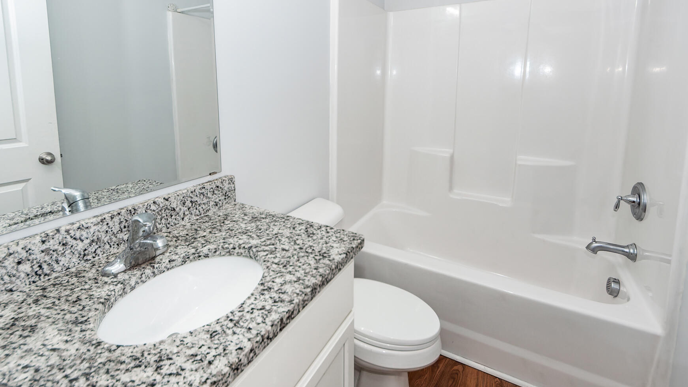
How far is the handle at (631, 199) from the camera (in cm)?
126.2
